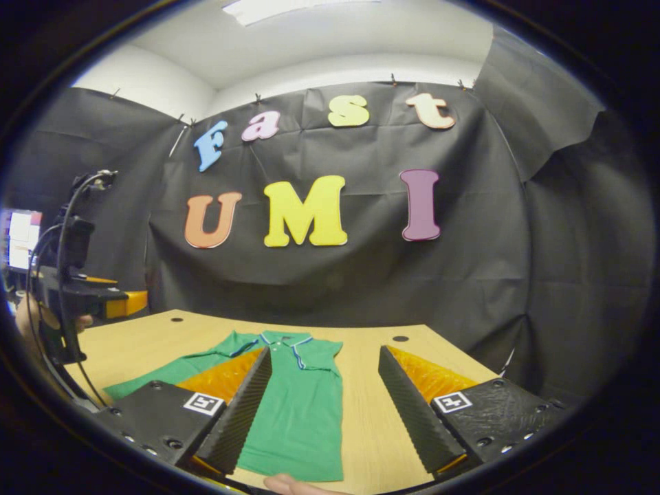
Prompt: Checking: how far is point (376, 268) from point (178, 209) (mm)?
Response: It's about 1065 millimeters.

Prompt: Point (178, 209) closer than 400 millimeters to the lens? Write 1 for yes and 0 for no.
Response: 0

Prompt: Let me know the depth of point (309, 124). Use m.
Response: Around 0.931 meters.

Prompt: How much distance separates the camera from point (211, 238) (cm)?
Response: Looks like 93.2 centimeters.

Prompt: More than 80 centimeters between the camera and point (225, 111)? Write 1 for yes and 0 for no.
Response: 1

